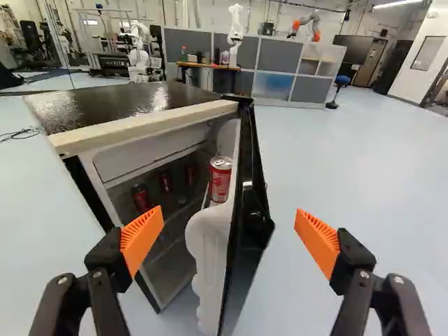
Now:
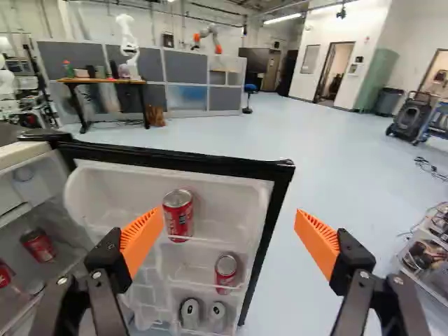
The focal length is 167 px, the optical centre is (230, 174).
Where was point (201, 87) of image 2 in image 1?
[289, 76]
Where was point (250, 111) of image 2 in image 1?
[336, 107]
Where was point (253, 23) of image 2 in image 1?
[358, 8]
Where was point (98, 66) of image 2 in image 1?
[205, 53]
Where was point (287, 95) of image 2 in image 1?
[386, 93]
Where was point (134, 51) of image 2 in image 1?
[240, 40]
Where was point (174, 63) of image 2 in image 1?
[268, 51]
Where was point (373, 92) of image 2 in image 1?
out of view
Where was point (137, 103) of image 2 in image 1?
[228, 88]
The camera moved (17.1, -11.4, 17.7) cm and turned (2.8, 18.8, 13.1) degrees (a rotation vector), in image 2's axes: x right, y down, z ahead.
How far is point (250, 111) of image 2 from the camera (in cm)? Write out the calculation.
Match in image 1: (336, 107)
Lens distortion: small
Corrected for the turn = (336, 107) rotated by (-2.8, -18.8, -13.1) degrees = (256, 110)
Disparity in x = 256 - 250 = 6 px, too small to triangulate
Estimated depth ≈ 449.9 cm
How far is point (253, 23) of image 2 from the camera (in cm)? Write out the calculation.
Match in image 1: (358, 8)
Lens distortion: too large to triangulate
Estimated depth ≈ 726.5 cm
